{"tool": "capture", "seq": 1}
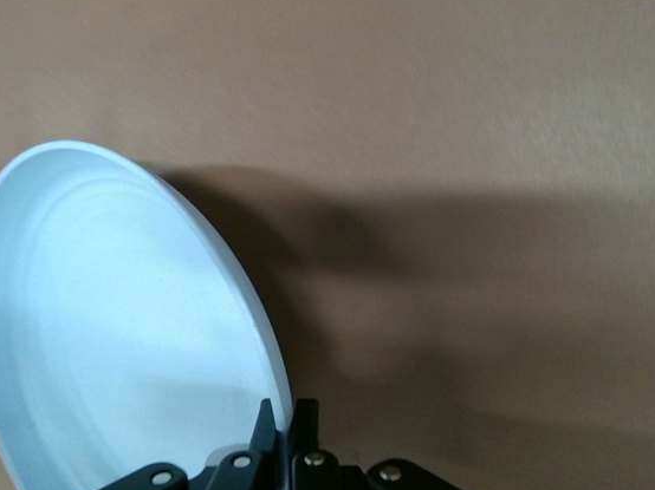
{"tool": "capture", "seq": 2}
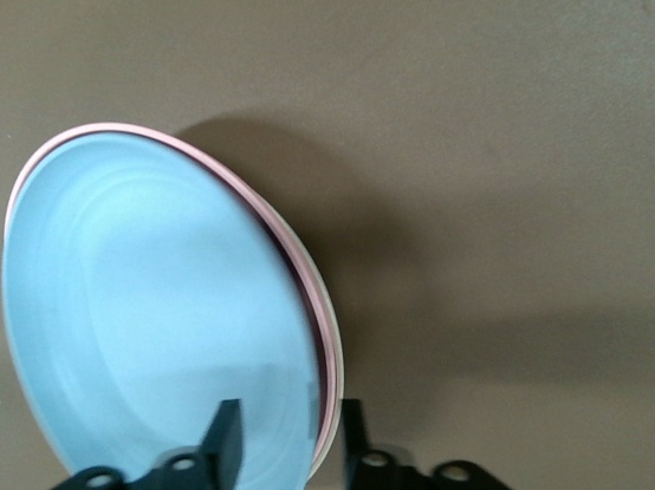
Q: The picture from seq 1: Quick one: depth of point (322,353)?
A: around 18.8 centimetres
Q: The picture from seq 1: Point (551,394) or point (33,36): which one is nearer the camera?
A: point (551,394)
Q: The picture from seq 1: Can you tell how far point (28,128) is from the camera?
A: around 24.1 centimetres
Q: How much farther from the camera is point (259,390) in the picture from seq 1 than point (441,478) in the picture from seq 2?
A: 7.6 centimetres
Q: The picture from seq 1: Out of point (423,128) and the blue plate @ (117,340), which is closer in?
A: point (423,128)
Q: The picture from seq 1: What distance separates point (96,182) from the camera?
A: around 18.8 centimetres
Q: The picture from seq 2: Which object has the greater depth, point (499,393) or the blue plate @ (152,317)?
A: the blue plate @ (152,317)
